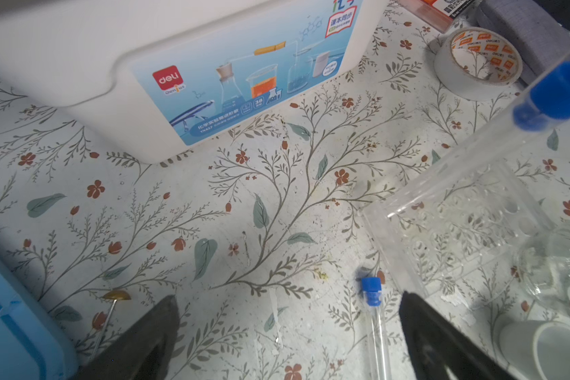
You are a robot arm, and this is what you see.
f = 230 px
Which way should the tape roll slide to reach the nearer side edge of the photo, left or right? right
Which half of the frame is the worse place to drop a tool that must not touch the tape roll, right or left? right
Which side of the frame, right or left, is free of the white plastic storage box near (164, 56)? right
